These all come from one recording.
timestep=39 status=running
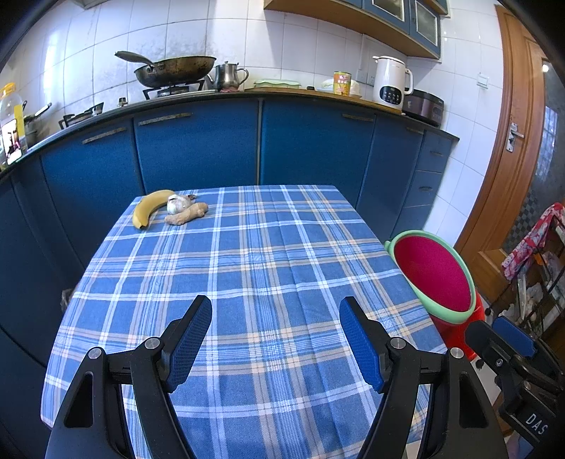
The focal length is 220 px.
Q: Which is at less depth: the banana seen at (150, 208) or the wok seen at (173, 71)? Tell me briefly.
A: The banana is the nearer one.
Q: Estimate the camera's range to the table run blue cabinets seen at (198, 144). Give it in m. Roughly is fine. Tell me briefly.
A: That's 0.57 meters.
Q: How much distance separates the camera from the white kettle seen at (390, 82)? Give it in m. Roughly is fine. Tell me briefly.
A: The white kettle seen at (390, 82) sits about 0.73 meters away.
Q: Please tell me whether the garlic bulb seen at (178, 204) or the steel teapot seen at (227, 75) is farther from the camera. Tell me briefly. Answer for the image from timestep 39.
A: I think the steel teapot.
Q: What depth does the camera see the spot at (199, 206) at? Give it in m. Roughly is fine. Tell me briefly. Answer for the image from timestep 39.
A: Its depth is about 0.41 meters.
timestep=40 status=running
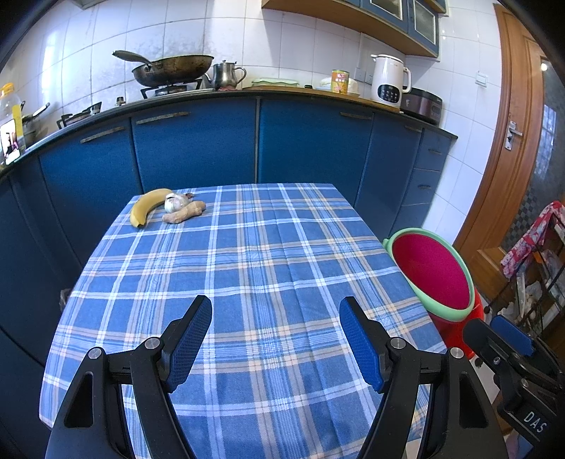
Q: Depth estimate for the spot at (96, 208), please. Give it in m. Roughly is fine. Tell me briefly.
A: I'd say 0.53 meters.
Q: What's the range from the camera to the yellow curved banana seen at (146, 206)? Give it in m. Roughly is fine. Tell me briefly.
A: 0.41 meters, roughly.
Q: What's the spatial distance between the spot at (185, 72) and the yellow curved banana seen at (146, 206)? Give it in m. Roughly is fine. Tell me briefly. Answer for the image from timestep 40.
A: Around 0.53 meters.
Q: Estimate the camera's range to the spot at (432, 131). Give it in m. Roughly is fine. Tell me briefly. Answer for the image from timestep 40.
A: Roughly 0.84 meters from the viewpoint.
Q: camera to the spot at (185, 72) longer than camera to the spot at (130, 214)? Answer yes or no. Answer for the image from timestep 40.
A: Yes
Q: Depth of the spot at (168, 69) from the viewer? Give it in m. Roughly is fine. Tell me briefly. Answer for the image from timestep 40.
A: The camera is 0.49 meters from the spot at (168, 69).
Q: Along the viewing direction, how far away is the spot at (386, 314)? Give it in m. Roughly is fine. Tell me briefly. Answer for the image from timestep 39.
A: It's roughly 0.26 meters from the lens.
